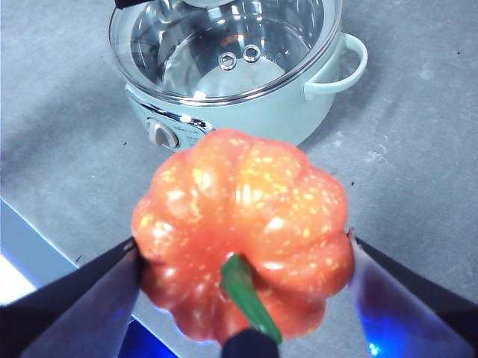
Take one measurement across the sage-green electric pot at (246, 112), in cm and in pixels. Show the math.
True size ≈ 23.3 cm
Edge pixels: (122, 75), (362, 75)
Size in pixels = 362 − 122 = 240 px
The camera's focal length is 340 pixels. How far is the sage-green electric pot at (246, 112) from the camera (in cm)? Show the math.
Depth = focal length × true size / size in pixels = 340 × 23.3 / 240 = 33.0 cm
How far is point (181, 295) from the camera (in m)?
0.084
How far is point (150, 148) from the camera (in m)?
0.452
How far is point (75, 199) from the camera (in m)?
0.432
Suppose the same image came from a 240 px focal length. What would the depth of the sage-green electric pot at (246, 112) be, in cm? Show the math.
Depth = focal length × true size / size in pixels = 240 × 23.3 / 240 = 23.3 cm
